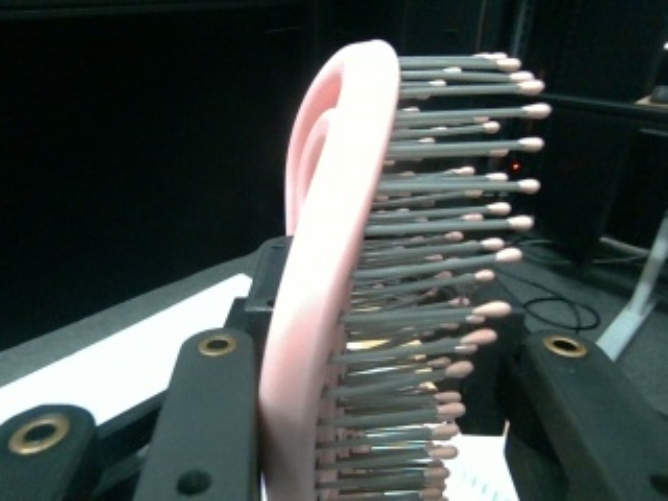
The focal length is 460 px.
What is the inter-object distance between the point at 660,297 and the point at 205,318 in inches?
68.68

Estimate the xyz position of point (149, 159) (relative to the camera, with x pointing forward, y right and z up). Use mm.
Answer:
(1188, -491, 241)

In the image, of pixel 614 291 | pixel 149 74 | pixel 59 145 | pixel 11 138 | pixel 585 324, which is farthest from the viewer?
pixel 614 291

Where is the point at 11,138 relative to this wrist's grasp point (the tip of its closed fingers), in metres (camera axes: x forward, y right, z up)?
(0.828, -0.695, 0.245)

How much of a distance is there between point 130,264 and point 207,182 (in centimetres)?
32.3

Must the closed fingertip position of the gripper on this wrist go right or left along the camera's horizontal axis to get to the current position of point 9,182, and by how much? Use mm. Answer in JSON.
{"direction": "left", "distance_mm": 718}

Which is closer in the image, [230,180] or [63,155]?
[63,155]

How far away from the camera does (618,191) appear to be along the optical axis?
5.071 ft

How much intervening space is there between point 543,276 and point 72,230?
161.1cm

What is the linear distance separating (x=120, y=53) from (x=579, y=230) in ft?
5.22

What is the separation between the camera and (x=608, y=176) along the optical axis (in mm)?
1494

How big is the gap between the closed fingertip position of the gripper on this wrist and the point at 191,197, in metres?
1.29

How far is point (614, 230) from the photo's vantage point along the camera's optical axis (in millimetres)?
1591

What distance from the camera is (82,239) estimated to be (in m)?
1.13

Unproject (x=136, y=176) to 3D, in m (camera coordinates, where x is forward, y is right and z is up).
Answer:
(1.178, -0.521, 0.196)

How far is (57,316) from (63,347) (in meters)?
0.13

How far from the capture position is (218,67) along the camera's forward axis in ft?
4.09

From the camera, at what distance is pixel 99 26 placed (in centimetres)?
99.7

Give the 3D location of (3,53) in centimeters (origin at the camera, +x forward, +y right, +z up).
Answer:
(88.2, -66.5, 39.7)

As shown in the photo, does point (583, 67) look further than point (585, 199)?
No

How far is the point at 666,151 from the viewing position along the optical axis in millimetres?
1407

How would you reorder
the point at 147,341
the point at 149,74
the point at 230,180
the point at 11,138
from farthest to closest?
the point at 230,180 > the point at 149,74 > the point at 11,138 > the point at 147,341

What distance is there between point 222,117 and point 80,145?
1.314ft

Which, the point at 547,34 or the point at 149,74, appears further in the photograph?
the point at 547,34

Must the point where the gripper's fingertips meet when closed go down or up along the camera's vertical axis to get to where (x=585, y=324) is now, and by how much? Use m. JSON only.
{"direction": "down", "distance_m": 0.240}

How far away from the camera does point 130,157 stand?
1.15 m

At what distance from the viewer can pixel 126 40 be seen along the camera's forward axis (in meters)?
1.05
